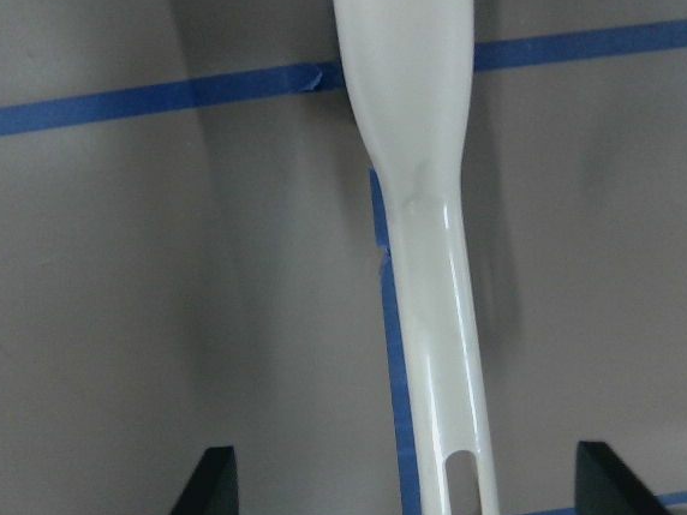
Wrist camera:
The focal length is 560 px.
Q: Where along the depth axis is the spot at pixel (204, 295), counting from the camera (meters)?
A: Close to 0.240 meters.
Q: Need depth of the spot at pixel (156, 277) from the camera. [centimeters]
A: It's roughly 23.5 centimeters from the lens.
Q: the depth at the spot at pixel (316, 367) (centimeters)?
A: Looks like 25.7 centimeters.
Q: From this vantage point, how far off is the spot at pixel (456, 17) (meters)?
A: Somewhere near 0.151 meters.
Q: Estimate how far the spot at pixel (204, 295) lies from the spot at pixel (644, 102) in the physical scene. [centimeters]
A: roughly 19.4 centimeters
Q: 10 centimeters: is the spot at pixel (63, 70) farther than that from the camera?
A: Yes
